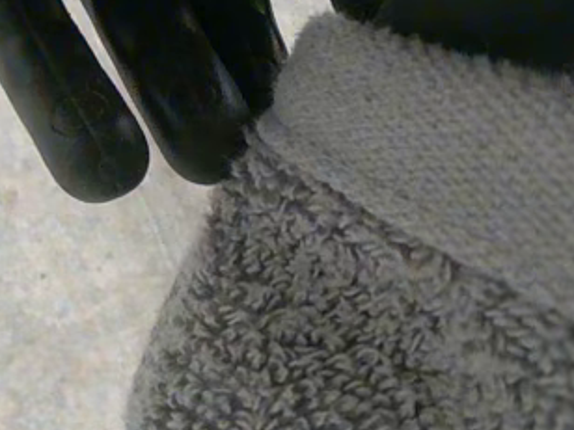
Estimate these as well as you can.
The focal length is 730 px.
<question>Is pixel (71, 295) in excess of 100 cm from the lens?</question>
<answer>nope</answer>
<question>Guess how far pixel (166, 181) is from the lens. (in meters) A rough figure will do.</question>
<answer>0.79 m</answer>
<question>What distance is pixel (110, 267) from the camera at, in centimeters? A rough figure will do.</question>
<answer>77 cm</answer>
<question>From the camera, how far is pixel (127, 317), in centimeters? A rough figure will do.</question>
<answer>77 cm</answer>
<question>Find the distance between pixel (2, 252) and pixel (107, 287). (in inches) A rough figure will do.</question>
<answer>4 in</answer>
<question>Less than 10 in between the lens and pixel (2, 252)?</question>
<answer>nope</answer>
